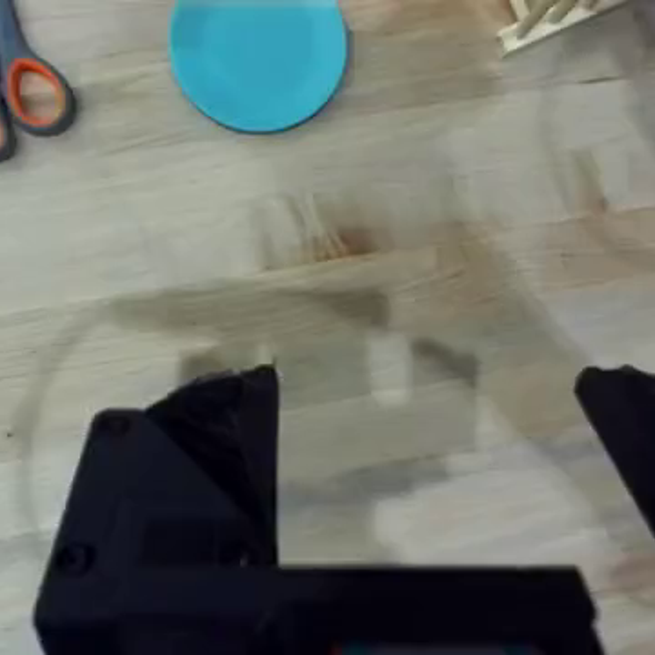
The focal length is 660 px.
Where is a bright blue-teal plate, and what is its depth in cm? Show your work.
Location: (257, 48)
Edge pixels: (173, 66), (344, 66)
Size in pixels = 344 - 173 = 171 px
True size ≈ 11.0 cm
Depth = focal length * true size / size in pixels = 660 * 11.0 / 171 = 42.5 cm
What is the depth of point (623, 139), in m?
0.450
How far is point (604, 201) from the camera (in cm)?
44.8
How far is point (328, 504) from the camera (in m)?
0.432
